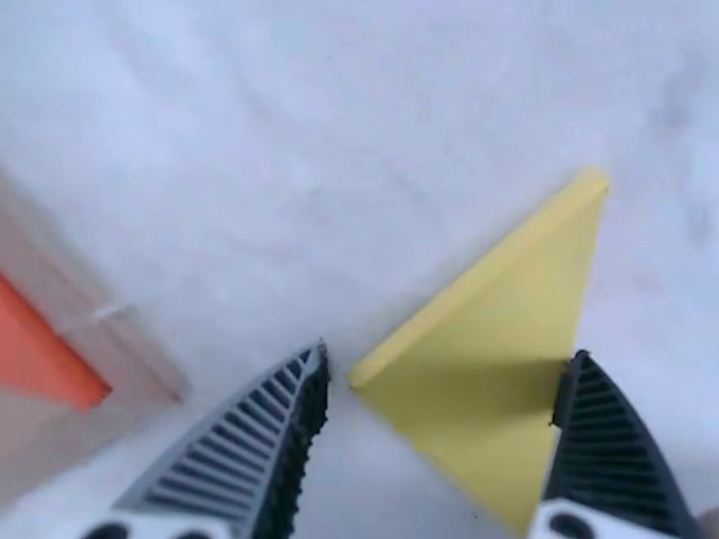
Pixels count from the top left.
Q1. From the camera, how far is the point at (474, 453), in mm? Number only.
A1. 122

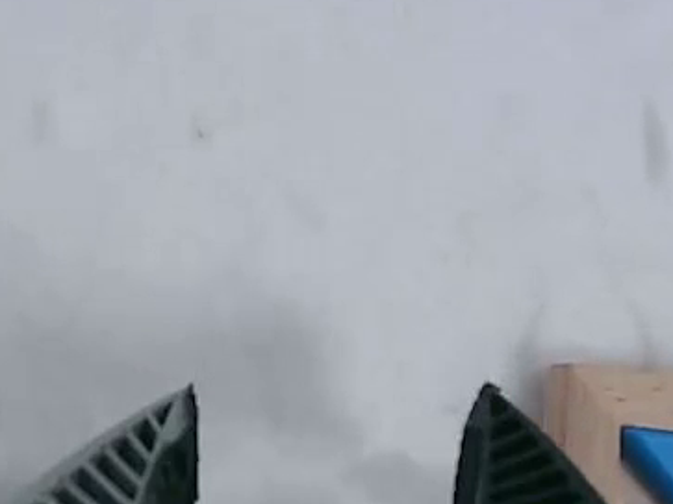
Q2. From the camera, how far is the point at (488, 395), in mm? Number only.
A2. 124

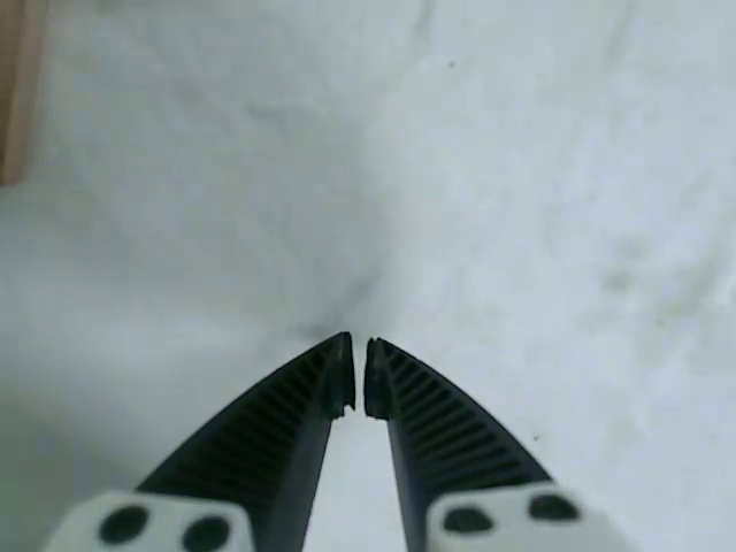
Q3. From the camera, how far is the point at (381, 383), in mm? Number only.
A3. 109

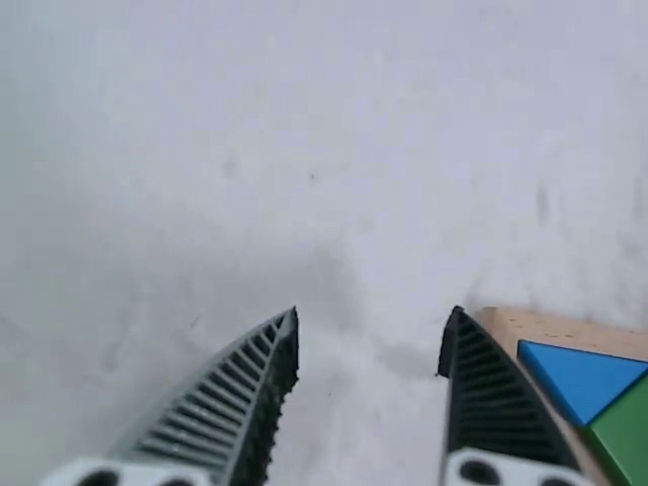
Q4. From the camera, how far is the point at (94, 18), in mm? Number only.
A4. 165

